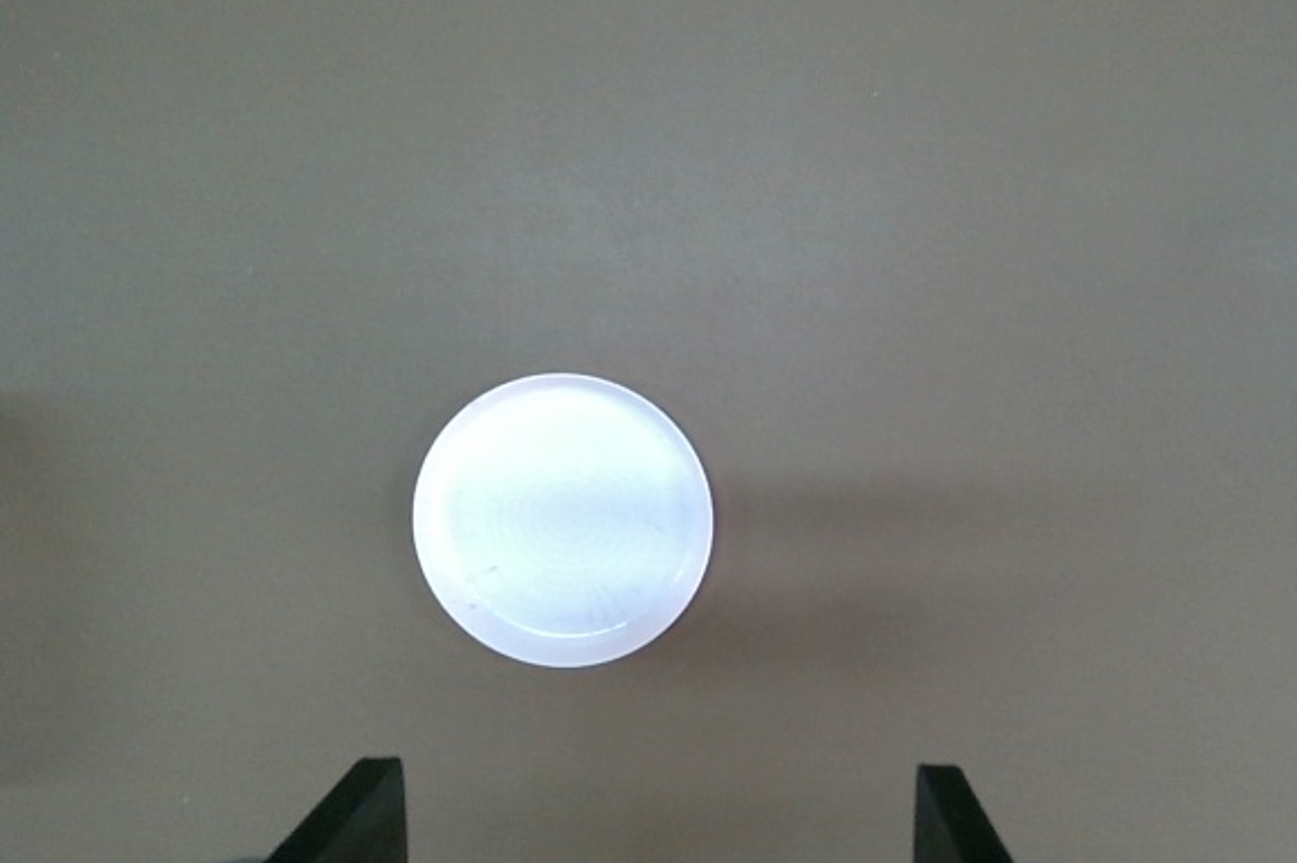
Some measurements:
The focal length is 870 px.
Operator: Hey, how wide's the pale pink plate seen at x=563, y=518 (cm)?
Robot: 19 cm
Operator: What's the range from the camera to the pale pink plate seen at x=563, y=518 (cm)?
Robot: 55 cm
